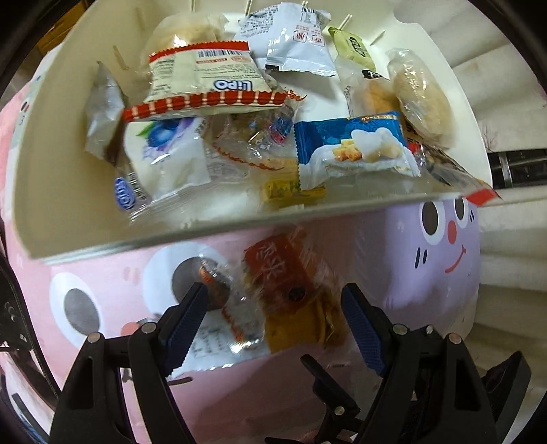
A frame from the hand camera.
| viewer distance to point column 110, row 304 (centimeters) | 11.4 |
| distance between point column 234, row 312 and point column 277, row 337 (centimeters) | 3.3 |
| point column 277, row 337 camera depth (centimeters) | 12.4 |
